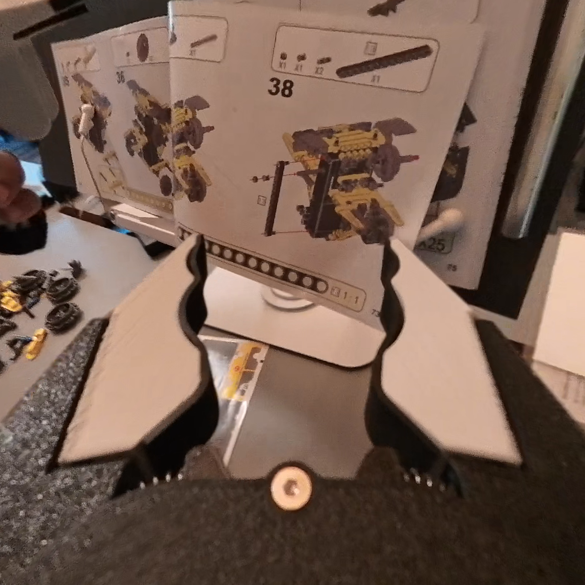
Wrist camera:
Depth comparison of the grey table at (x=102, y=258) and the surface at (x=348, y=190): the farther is the grey table at (x=102, y=258).
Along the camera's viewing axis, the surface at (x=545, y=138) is 0.120 meters out.
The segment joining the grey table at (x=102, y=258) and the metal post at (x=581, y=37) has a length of 0.554 meters.
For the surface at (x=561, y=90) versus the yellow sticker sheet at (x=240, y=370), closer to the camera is the surface at (x=561, y=90).
